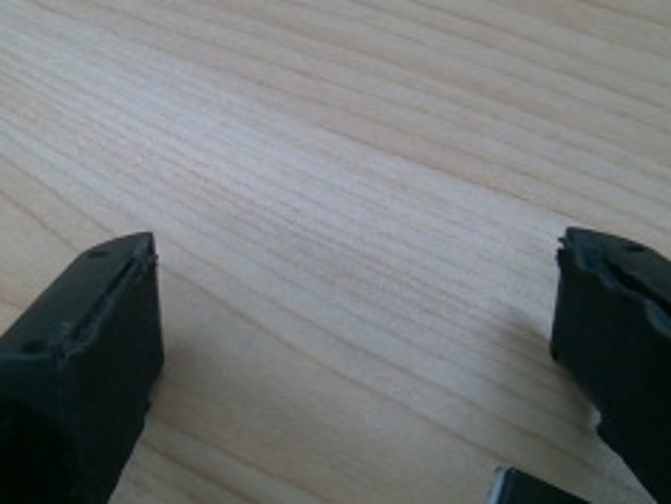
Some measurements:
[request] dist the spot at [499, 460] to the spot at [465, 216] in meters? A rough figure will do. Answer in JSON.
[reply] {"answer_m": 0.04}
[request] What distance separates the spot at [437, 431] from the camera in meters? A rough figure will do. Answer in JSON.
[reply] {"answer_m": 0.10}
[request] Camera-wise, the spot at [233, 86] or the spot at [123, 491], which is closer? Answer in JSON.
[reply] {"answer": "spot at [123, 491]"}
